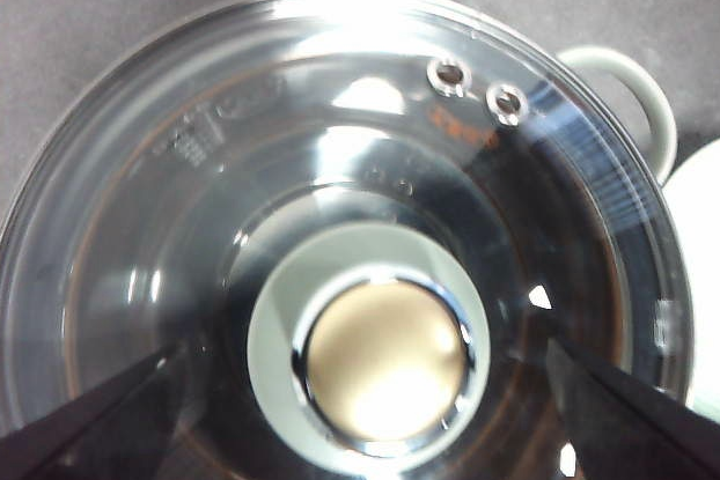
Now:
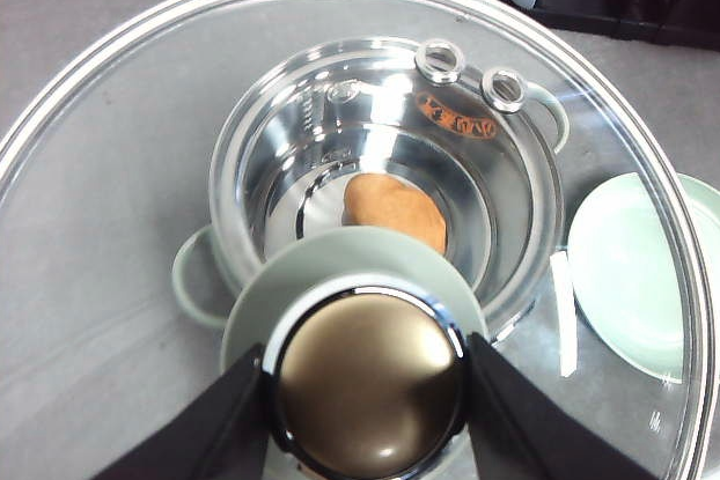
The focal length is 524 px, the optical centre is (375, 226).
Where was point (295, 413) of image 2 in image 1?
moved
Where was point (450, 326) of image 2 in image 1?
moved
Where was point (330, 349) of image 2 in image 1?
moved
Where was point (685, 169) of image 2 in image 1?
out of view
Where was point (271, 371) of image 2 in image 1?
on the gripper
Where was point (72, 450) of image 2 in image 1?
out of view
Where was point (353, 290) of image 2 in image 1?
moved
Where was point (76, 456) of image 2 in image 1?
out of view
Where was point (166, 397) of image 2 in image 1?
out of view
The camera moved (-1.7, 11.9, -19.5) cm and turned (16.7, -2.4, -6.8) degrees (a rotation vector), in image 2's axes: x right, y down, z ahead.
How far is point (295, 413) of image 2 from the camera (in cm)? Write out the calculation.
Match in image 1: it moved, so can't triangulate
Depth by eye ≈ 10.4 cm
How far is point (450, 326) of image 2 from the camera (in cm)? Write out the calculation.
Match in image 1: it moved, so can't triangulate
Depth by eye ≈ 11.1 cm
